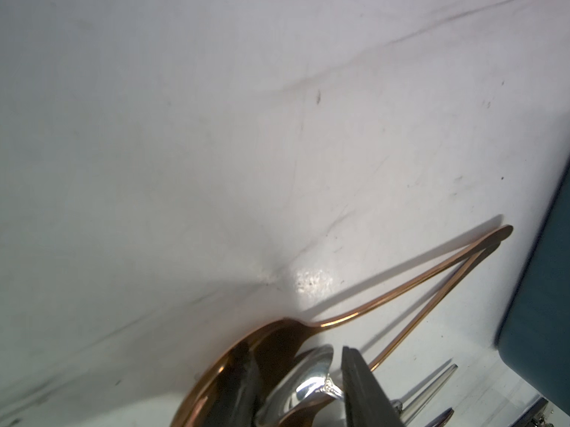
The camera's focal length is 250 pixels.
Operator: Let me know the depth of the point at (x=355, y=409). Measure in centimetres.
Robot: approximately 6.7 cm
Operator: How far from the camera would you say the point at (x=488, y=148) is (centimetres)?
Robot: approximately 12.8 cm
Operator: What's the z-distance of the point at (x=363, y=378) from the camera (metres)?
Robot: approximately 0.073 m
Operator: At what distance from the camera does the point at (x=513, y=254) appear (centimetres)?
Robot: approximately 19.3 cm
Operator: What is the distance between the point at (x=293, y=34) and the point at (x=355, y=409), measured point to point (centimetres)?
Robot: approximately 9.7 cm
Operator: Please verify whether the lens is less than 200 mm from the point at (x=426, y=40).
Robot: yes
